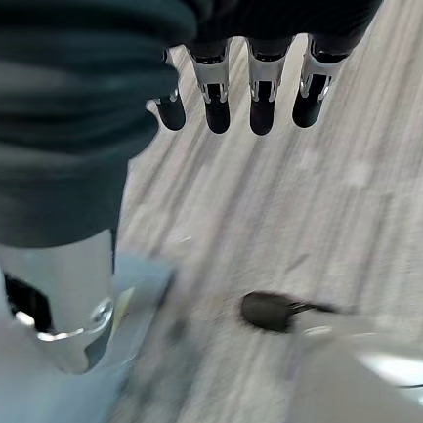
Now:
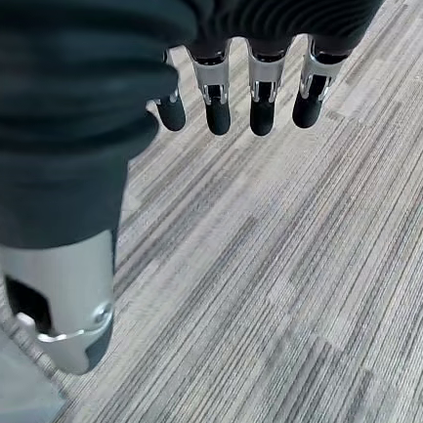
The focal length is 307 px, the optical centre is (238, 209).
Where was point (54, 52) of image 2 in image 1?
on the gripper
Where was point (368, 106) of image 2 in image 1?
out of view
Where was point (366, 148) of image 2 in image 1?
hidden
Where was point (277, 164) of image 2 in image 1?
hidden
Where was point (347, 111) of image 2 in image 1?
hidden
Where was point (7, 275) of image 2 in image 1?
on the gripper
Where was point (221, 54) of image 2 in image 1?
on the gripper
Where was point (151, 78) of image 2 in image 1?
on the gripper
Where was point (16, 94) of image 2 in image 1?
on the gripper
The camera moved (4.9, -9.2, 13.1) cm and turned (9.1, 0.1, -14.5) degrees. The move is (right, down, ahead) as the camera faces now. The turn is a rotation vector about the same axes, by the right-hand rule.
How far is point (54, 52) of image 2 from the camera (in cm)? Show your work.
Match in image 1: it moves with the camera, so can't triangulate
Estimated depth: about 4.2 cm
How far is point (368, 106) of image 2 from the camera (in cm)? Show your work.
Match in image 1: out of view, so can't triangulate
Estimated depth: about 70.0 cm
